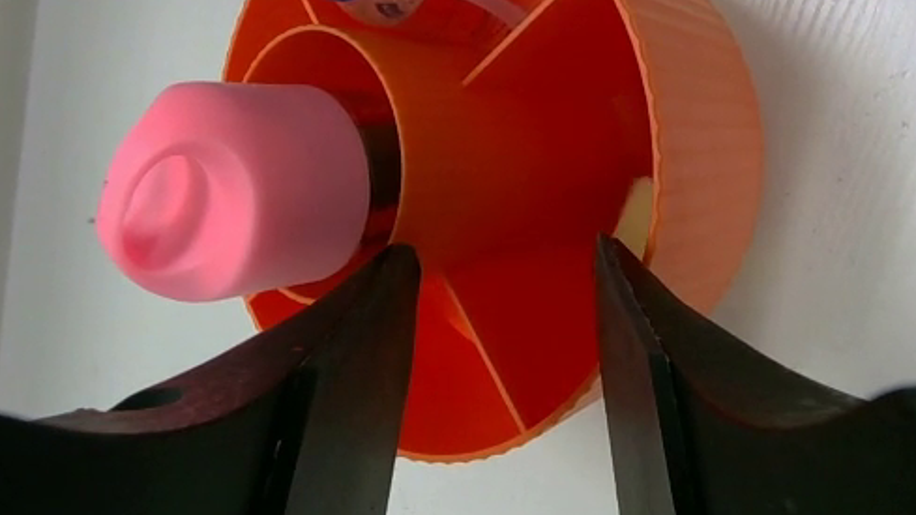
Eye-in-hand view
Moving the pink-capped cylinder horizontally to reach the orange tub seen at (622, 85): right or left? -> right
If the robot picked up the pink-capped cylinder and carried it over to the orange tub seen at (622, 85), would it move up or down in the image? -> up
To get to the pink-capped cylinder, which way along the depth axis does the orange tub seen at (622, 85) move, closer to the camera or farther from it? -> closer
